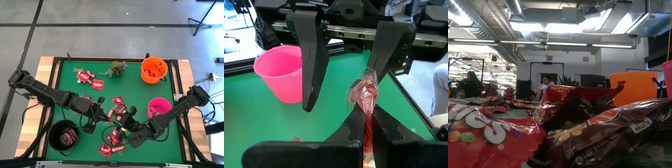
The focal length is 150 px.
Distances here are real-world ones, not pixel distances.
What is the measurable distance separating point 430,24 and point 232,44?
2.818m

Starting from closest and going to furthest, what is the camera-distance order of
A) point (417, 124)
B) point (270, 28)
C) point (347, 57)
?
point (270, 28) → point (417, 124) → point (347, 57)

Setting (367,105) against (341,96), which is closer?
(367,105)

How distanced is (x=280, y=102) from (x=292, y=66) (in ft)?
0.392

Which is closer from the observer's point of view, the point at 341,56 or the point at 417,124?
the point at 417,124

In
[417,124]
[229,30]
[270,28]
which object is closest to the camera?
[270,28]

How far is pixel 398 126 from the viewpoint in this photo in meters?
0.067

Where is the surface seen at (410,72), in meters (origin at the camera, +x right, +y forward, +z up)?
(0.851, 1.660, 0.130)

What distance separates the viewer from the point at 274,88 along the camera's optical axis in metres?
0.395

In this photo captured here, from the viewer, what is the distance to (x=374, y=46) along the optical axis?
116 mm

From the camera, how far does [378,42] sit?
0.379ft

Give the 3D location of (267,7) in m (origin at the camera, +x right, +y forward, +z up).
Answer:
(-0.060, 0.136, 0.067)

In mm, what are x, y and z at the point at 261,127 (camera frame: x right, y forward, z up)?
(-188, 390, -110)

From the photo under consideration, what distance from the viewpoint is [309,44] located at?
12.9 centimetres

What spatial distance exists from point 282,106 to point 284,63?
13.1 centimetres

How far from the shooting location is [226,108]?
1.469ft

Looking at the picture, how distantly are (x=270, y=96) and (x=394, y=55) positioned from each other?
0.419 m

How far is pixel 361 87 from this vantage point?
0.337 ft

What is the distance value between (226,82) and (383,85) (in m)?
0.521

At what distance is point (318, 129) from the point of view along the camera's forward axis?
0.372m

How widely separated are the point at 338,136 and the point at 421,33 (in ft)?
0.393

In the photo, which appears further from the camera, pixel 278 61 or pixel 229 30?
pixel 229 30

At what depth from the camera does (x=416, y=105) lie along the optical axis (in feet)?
1.286
